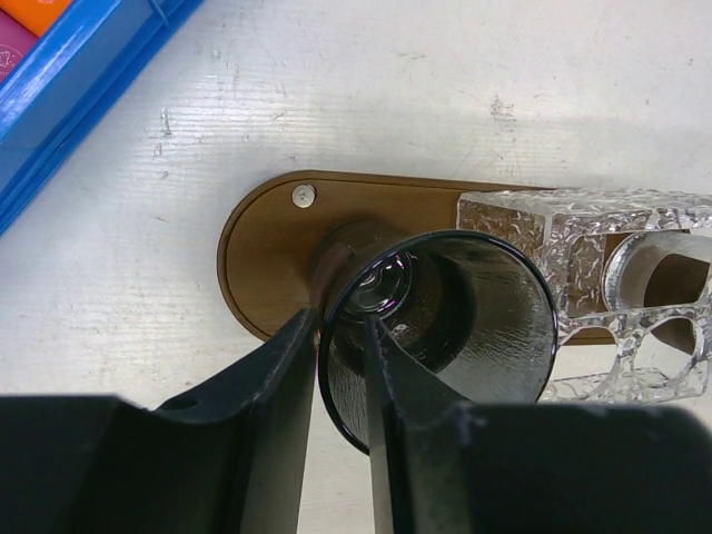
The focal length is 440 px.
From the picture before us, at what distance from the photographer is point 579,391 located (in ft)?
0.67

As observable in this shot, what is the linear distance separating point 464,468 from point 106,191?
248 mm

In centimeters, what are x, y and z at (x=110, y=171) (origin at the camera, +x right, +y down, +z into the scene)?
(-12.7, -5.2, 22.7)

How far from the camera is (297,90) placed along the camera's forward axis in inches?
9.36

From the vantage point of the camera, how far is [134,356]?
9.97 inches

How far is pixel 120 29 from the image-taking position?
0.18 meters

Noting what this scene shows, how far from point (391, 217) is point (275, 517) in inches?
6.93

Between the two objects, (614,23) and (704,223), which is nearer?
(704,223)

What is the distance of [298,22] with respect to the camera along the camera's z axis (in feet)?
0.75

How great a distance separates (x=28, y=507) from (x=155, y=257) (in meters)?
0.23

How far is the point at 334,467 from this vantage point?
0.992 ft

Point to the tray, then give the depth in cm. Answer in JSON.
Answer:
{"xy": [67, 78], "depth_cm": 15.5}

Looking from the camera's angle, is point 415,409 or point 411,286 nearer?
point 415,409

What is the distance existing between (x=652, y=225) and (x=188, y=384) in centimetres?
25.6

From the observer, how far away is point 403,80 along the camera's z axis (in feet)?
0.82

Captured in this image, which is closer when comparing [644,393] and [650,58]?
[644,393]

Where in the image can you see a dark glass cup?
[467, 317]

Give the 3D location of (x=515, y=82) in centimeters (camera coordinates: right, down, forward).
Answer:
(9.8, -11.5, 26.4)

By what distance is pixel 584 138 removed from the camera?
0.28 meters
